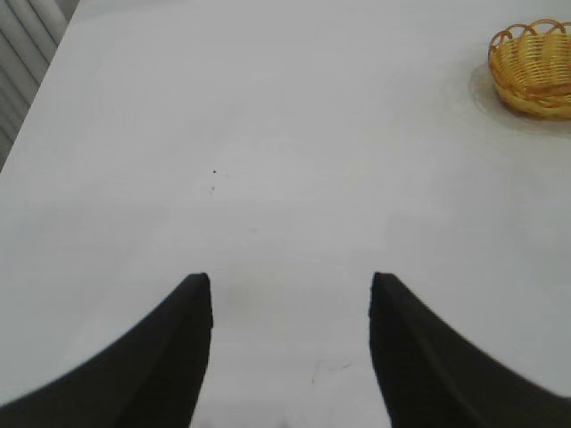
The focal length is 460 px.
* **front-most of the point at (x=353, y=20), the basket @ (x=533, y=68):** the basket @ (x=533, y=68)
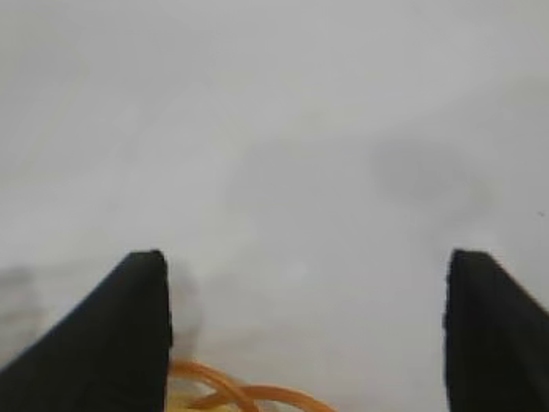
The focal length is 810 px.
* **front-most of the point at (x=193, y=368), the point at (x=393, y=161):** the point at (x=193, y=368)
